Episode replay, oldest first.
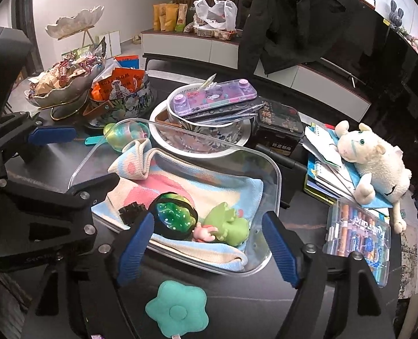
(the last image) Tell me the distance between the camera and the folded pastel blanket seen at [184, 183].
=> Around 276 millimeters
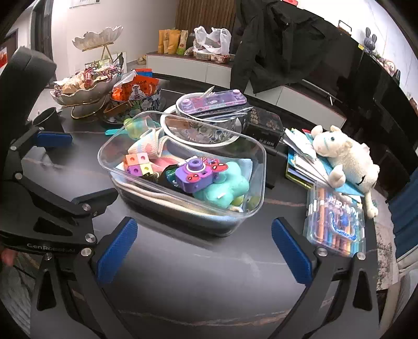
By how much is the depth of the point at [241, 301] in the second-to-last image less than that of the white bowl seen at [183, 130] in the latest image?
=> 146 millimeters
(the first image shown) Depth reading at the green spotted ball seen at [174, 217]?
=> Around 188 millimeters
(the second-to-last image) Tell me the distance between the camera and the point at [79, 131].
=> Around 334 millimeters
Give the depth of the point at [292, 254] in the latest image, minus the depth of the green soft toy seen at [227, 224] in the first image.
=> -132 millimeters
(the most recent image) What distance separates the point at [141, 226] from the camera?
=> Around 234 millimeters
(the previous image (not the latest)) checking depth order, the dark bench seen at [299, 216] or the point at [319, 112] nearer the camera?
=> The dark bench seen at [299, 216]
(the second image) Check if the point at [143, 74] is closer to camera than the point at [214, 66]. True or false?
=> True
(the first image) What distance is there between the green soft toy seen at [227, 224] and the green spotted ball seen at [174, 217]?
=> Around 65 millimeters
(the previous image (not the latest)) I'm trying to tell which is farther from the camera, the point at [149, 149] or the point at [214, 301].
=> The point at [149, 149]
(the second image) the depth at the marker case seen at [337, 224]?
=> Around 229 millimeters
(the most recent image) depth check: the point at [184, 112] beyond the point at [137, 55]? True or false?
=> False
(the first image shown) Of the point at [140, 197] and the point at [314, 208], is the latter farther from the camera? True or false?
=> True
